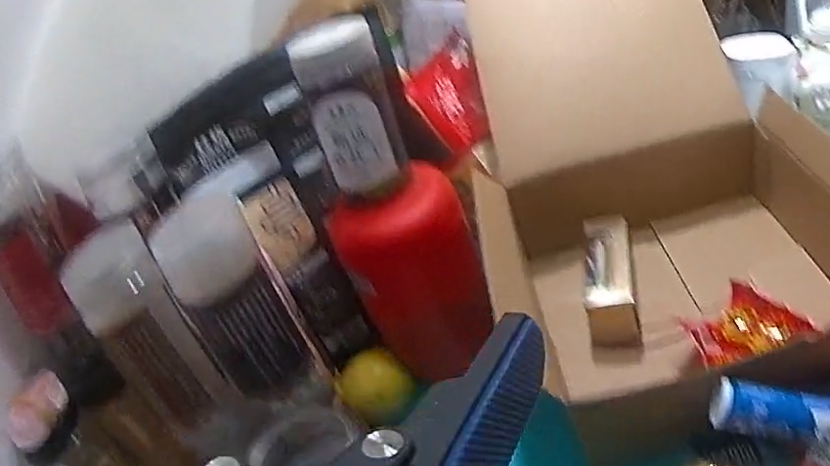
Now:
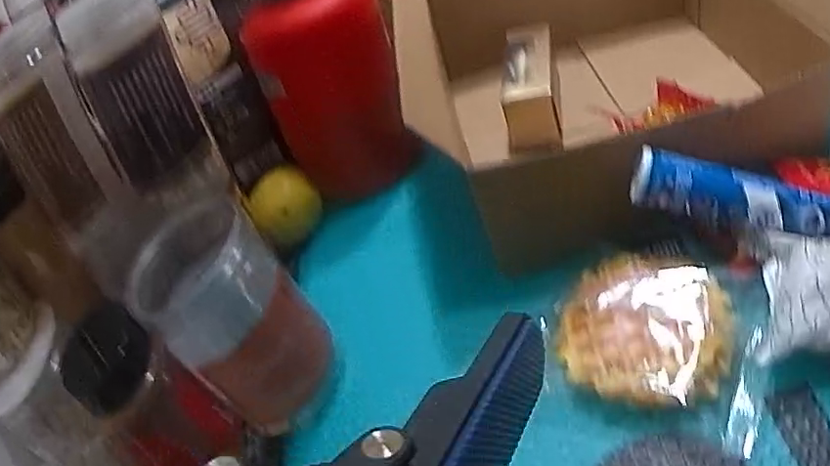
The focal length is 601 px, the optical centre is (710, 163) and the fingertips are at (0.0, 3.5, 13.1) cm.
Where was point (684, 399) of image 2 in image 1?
out of view
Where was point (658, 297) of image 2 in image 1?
out of view
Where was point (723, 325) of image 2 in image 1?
out of view
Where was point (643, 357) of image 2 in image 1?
out of view
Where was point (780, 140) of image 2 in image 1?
out of view
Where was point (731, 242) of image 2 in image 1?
[799, 451]
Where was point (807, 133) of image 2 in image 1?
out of view
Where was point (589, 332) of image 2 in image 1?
out of view
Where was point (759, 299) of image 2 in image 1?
out of view
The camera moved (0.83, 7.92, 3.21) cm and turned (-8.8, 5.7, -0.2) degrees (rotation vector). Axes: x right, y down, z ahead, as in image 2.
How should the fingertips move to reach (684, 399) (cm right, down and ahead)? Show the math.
Same point in image 1: out of view, so can't triangulate
Depth ≈ 25.9 cm
Right of the camera ≈ -1.2 cm
Down from the camera ≈ 10.7 cm
From the fingertips = (right, down, depth) − fingertips = (-1.2, 10.7, 25.9) − (0.0, 3.5, 13.1) = (-1.2, 7.2, 12.8) cm
Between the fingers? no
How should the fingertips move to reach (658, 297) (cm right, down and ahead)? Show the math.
Same point in image 1: out of view, so can't triangulate
Depth ≈ 29.3 cm
Right of the camera = (x − centre x) × depth / focal length = (658 − 710) × 29.3 / 601 = -2.5 cm
Down from the camera = (y − centre y) × depth / focal length = (297 − 163) × 29.3 / 601 = 6.5 cm
From the fingertips = (right, down, depth) − fingertips = (-2.5, 6.5, 29.3) − (0.0, 3.5, 13.1) = (-2.5, 3.0, 16.2) cm
Between the fingers? no
